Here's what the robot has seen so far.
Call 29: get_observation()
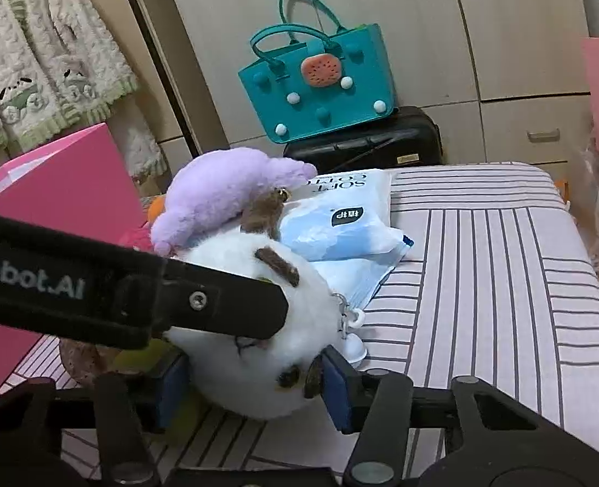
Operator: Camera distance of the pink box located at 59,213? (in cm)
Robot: 29.9 cm
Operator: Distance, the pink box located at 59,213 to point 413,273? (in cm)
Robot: 27.8 cm
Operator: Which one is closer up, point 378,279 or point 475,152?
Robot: Point 378,279
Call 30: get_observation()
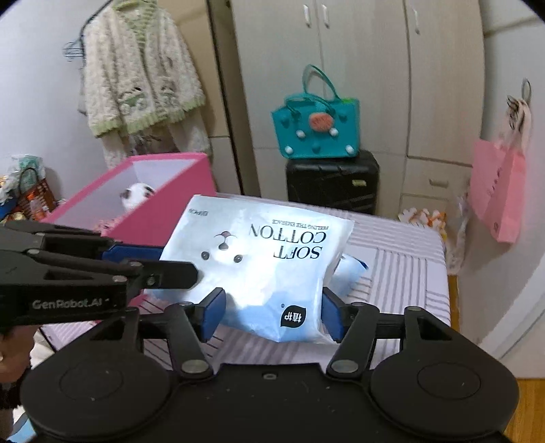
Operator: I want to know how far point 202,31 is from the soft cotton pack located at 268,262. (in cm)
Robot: 134.1 cm
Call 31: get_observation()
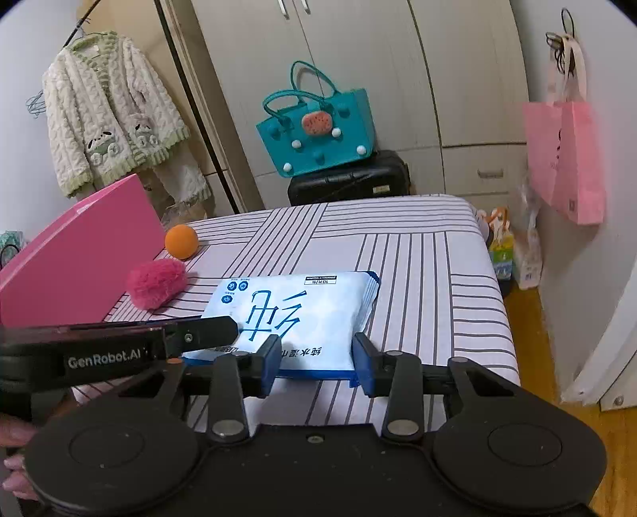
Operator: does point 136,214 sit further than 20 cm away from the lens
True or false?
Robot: True
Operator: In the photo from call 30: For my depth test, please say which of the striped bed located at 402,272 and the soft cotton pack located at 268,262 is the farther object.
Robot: The striped bed
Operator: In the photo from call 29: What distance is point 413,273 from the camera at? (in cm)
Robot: 23.4 cm
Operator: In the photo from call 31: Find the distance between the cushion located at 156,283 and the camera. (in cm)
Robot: 24.3 cm
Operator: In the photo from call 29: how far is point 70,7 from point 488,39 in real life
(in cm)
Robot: 116.1 cm
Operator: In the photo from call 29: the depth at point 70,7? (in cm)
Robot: 93.3 cm
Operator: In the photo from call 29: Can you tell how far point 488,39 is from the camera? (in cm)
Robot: 84.6 cm
